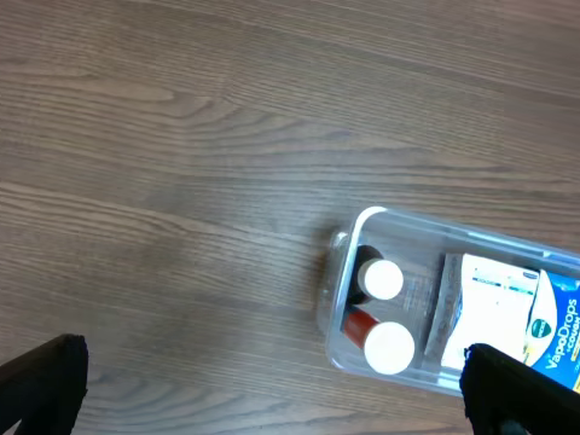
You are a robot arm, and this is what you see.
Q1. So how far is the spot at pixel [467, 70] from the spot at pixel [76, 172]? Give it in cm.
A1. 42.8 centimetres

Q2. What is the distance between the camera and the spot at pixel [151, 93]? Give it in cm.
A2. 38.8 centimetres

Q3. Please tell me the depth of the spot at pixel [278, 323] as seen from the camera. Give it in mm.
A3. 392 millimetres

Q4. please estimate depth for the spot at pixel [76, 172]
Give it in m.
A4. 0.371 metres

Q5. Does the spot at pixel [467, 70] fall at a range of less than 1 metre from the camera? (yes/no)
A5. Yes

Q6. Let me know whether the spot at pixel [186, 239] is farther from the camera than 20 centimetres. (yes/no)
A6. Yes

